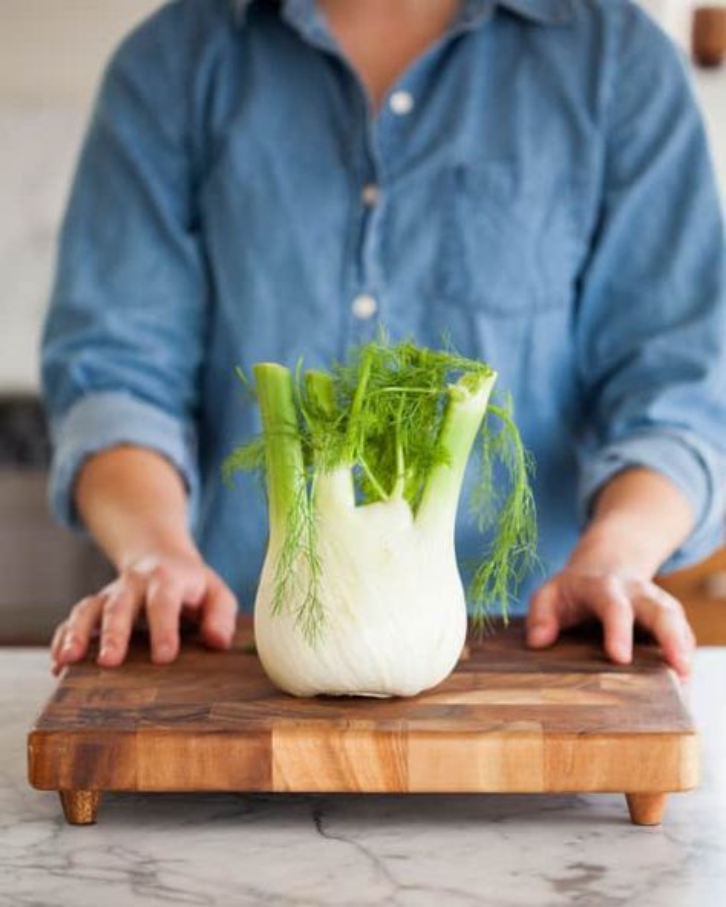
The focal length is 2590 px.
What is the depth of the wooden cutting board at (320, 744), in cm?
134.0
